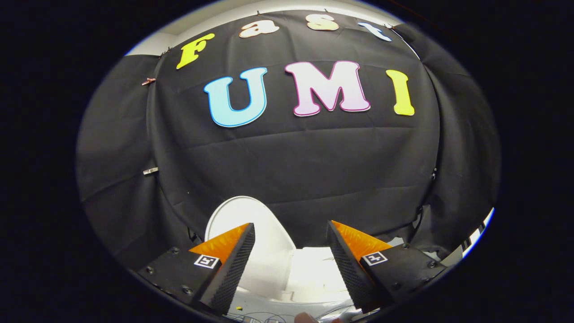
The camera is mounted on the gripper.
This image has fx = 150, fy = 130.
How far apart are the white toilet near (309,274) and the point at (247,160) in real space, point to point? ~64 centimetres.
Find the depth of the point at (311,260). ~49 centimetres.
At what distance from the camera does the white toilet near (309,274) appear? ~42 centimetres.
